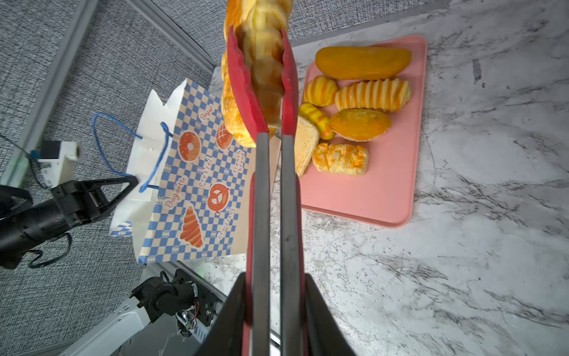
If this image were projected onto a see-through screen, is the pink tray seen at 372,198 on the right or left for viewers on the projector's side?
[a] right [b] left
a
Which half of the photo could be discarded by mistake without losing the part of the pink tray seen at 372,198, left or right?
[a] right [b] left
b
